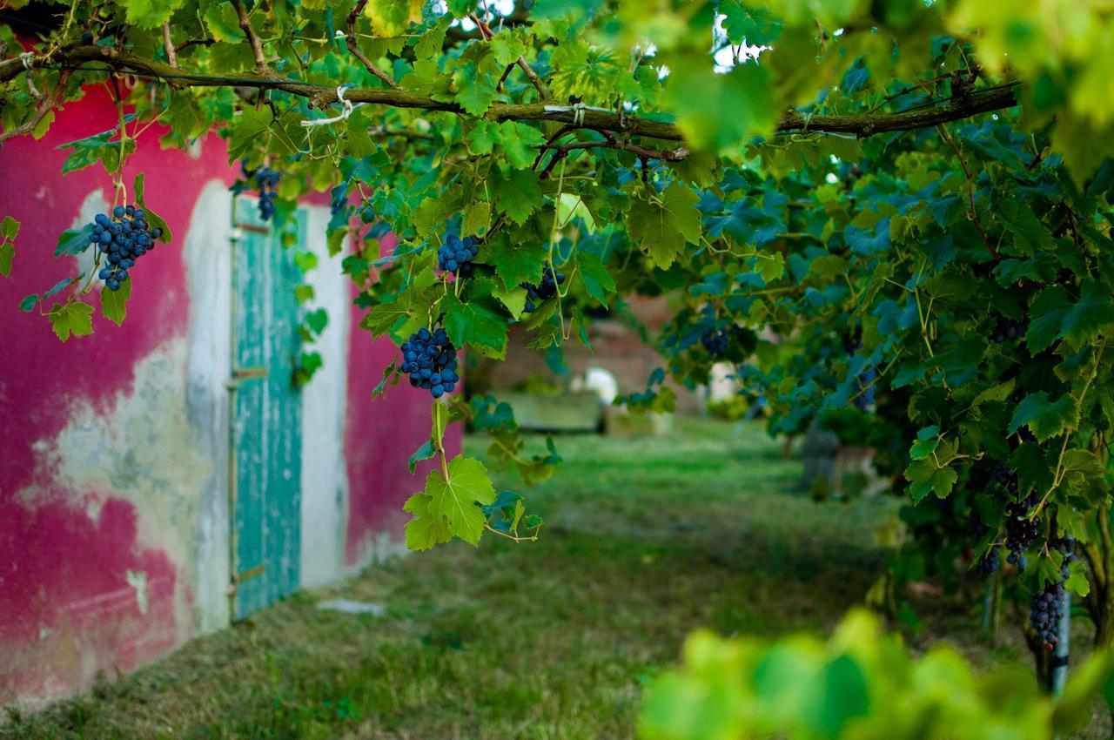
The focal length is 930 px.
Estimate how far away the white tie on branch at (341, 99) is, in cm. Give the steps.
Edges: (304, 127), (348, 85)
Real span ≈ 11.1 cm
Span in pixels = sqrt((348 - 304)^2 + (127 - 85)^2) = 61 px
Distance from the camera = focal length * real span / span in pixels = 930 * 11.1 / 61 = 169.2 cm
